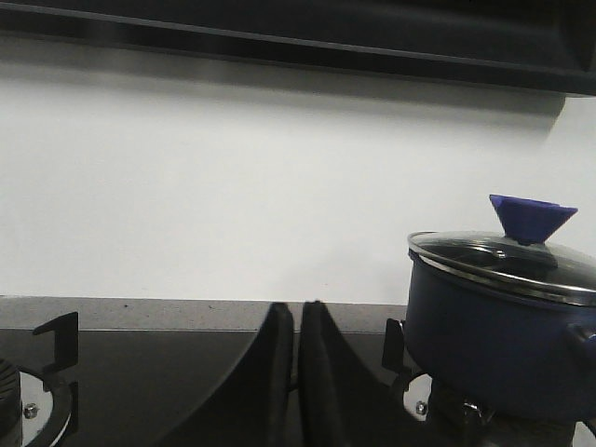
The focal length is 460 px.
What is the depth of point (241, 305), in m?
0.596
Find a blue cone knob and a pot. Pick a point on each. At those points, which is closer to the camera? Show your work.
Blue cone knob: pixel (532, 215), depth ≈ 33.0 cm
Pot: pixel (502, 335), depth ≈ 29.6 cm
Depths: 29.6 < 33.0
Closer to the camera: pot
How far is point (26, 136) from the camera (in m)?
0.528
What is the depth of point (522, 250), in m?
0.334
